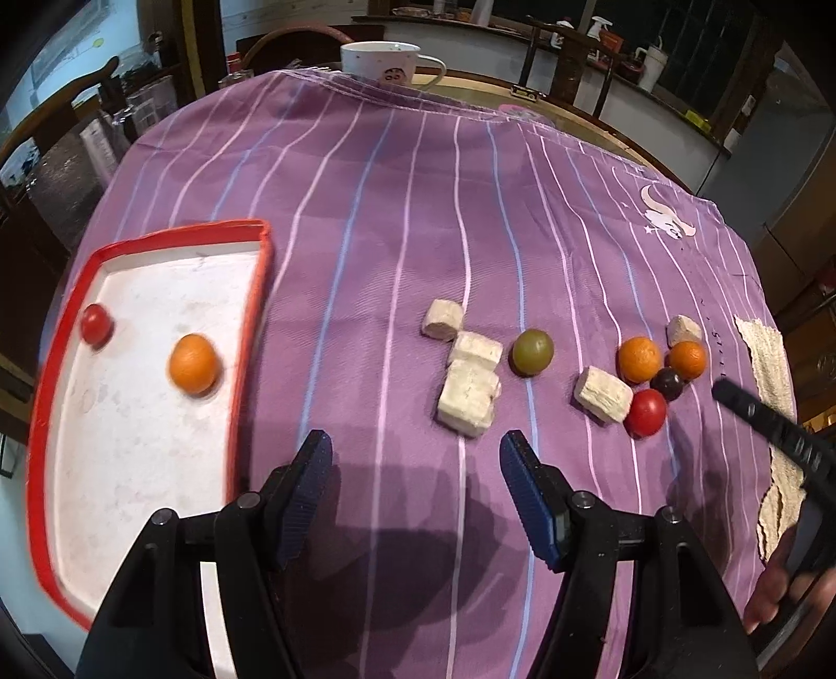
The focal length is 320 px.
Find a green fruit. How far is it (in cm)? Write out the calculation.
Position in the image: (532, 352)
Endpoints: (512, 371), (548, 335)
Span in pixels = √((548 - 512)² + (371 - 335)²) = 51 px
True span ≈ 3.1 cm
Distance from the camera = focal length · true span / span in pixels = 320 · 3.1 / 51 = 19.5 cm
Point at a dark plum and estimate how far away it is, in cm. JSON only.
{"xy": [668, 382], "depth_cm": 18.3}
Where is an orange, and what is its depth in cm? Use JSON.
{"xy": [193, 364], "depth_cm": 14.1}
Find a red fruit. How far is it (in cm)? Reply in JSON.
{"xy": [647, 412], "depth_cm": 16.5}
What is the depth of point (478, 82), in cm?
57.4
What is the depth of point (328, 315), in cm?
19.2
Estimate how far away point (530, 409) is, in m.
0.181
